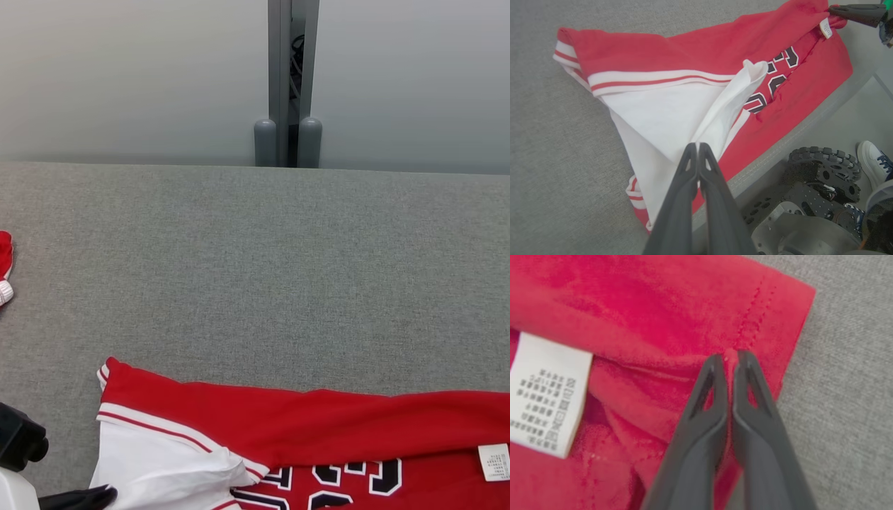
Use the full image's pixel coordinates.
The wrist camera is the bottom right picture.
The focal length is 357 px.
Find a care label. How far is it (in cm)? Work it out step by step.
Location: (537, 393)
Edges: (524, 445), (558, 343)
Span in pixels = √((558 - 524)² + (445 - 343)²) = 108 px
Actual span ≈ 3.1 cm
Depth = focal length × actual span / span in pixels = 357 × 3.1 / 108 = 10.2 cm
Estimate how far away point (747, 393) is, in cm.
8.4
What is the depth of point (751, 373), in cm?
9.0
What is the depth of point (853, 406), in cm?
10.9
